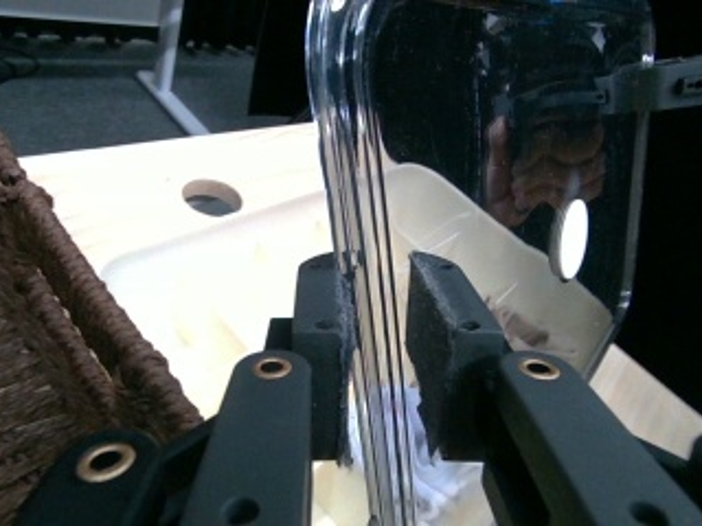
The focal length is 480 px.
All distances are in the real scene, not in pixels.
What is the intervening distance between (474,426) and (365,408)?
0.075 ft

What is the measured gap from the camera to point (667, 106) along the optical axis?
0.899ft

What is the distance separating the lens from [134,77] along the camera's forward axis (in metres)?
1.75

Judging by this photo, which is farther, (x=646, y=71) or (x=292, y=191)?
(x=292, y=191)

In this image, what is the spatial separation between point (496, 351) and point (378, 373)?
0.03 meters

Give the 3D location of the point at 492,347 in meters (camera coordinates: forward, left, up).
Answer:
(0.075, -0.022, -0.013)

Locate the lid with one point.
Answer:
(483, 132)

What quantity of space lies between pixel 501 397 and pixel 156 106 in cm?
185.3

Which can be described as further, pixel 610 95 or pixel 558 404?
pixel 610 95

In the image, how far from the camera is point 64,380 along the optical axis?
0.21 metres

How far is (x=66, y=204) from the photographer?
328mm

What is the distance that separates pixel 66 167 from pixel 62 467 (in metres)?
0.36

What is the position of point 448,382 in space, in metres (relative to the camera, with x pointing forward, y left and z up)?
(0.075, -0.015, -0.019)

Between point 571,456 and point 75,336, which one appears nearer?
point 571,456

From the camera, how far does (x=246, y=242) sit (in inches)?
14.29

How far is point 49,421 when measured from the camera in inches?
8.72

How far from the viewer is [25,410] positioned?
0.22 meters

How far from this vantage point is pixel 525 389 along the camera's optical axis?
66 mm
